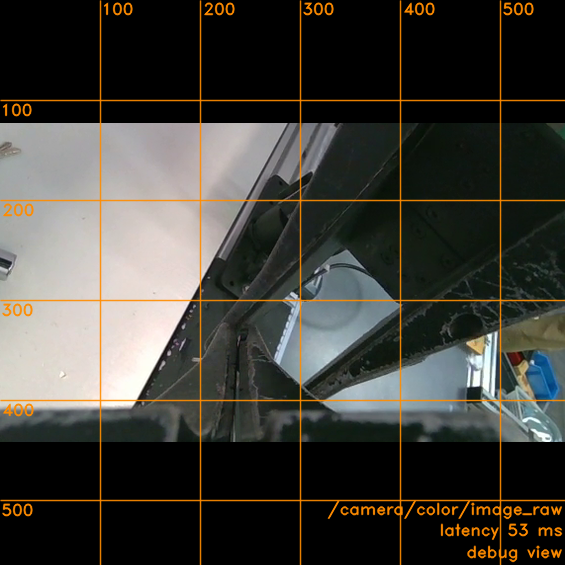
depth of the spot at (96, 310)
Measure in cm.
Approx. 39.1 centimeters

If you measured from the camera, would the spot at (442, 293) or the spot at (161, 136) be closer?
The spot at (442, 293)

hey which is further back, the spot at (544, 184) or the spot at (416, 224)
The spot at (416, 224)

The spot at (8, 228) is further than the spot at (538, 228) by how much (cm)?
Approx. 25.0 centimeters

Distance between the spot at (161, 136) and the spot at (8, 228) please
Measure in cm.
Approx. 21.3 centimeters

